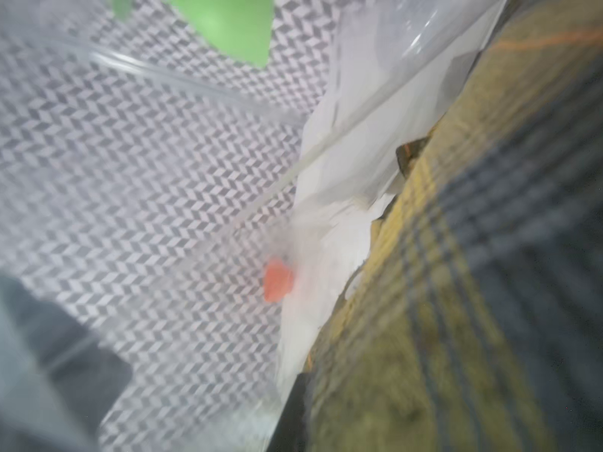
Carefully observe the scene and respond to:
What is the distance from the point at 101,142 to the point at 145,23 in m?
0.26

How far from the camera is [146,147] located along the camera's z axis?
0.63m

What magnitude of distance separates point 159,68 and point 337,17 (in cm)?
45.3

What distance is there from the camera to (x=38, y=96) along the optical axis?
549mm

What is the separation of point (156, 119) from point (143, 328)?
1.597 feet

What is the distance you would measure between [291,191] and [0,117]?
625mm

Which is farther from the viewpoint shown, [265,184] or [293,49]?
[265,184]

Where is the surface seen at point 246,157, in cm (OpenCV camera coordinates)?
(-15.7, -18.2, 72.7)

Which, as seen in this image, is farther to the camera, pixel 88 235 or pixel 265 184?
pixel 265 184

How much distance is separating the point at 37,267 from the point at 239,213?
0.45m

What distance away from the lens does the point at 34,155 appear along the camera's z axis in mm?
540

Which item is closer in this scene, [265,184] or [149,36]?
[149,36]

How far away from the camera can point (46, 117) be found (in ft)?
1.81

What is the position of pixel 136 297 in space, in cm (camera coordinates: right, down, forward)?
(-39.9, 16.2, 60.7)

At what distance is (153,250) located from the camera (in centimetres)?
62.7

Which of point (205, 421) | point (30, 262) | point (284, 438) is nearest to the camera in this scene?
point (284, 438)

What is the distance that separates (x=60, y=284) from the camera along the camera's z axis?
21.59 inches

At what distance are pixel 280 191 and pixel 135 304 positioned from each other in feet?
1.48

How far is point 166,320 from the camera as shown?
2.071 ft

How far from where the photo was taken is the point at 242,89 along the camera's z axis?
0.69 meters

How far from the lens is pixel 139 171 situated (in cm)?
62.1

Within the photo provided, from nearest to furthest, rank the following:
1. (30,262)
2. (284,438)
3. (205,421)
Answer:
(284,438)
(30,262)
(205,421)

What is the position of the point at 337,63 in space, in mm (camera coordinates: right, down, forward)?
(65, -270, 458)
